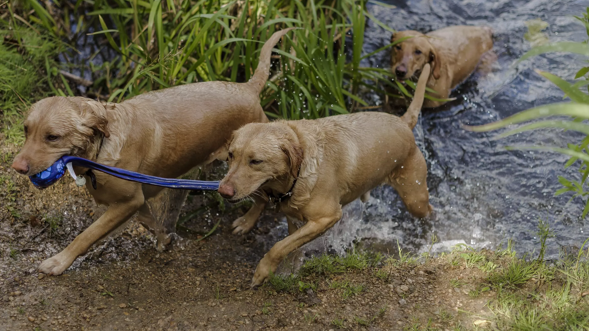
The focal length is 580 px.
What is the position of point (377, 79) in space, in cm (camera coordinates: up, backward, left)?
(94, -635, -90)

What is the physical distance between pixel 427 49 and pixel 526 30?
2084 millimetres

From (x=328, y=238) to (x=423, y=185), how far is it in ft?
3.00

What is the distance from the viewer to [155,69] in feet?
16.4

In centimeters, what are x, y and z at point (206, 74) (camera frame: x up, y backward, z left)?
(84, -526, 81)

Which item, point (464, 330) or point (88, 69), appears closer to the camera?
point (464, 330)

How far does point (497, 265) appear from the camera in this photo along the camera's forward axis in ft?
12.9

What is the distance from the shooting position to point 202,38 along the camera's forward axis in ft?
16.2

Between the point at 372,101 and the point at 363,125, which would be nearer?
the point at 363,125

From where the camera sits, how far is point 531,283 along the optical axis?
12.0 feet

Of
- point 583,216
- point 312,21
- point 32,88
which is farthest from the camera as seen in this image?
point 312,21

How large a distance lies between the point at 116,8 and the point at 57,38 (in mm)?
668

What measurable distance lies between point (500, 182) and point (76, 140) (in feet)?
13.6

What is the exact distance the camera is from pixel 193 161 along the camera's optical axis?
4.38 meters

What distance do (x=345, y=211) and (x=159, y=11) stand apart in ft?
7.85

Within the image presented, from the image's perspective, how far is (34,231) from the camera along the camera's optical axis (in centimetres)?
409

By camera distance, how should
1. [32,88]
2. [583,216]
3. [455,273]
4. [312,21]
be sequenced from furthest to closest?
[312,21]
[32,88]
[455,273]
[583,216]

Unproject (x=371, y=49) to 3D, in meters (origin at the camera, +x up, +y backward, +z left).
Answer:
(1.46, -7.32, -0.95)

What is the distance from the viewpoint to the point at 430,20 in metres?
7.81

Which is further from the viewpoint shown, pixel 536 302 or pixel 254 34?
pixel 254 34

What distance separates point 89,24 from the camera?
235 inches

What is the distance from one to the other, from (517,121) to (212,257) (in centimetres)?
295

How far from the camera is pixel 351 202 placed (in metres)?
4.78
